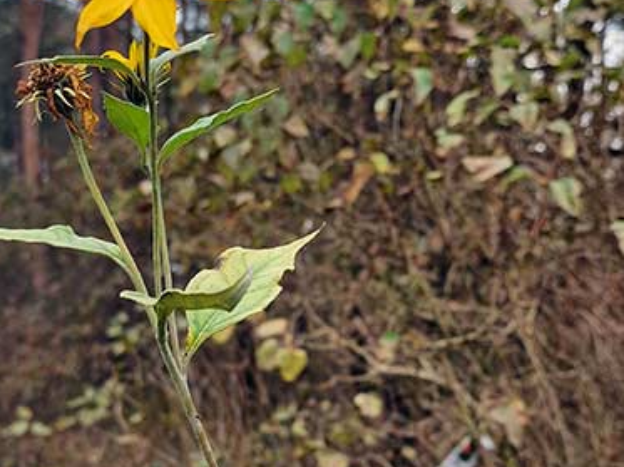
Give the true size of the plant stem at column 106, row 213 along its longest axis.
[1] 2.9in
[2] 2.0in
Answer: 2
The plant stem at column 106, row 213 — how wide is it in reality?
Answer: 0.1in.
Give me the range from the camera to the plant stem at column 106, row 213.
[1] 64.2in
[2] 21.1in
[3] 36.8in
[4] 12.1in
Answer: 4
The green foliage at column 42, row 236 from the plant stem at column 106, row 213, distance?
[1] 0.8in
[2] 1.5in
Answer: 1
